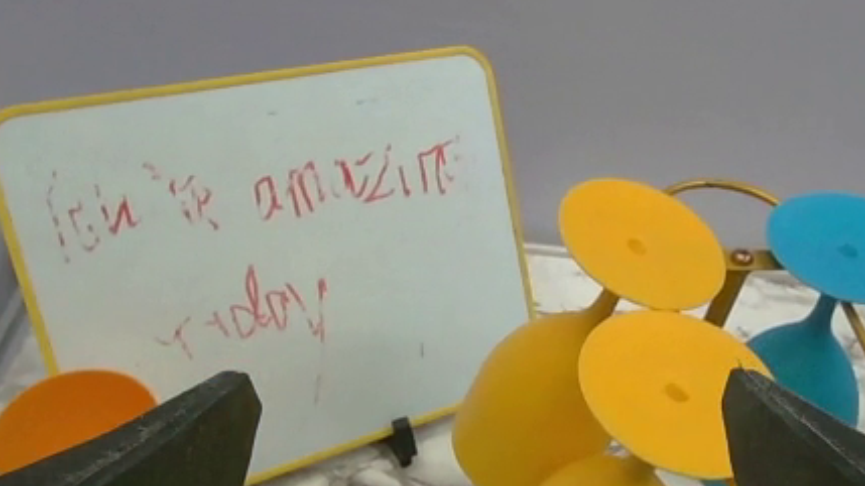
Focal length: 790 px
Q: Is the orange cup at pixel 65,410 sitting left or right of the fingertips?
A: That's left.
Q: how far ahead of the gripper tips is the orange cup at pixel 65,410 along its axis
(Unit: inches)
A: That'd be 6.0 inches.
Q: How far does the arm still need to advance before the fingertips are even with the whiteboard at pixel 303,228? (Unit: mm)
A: Still 312 millimetres.
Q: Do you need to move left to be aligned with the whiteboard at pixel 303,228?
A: yep
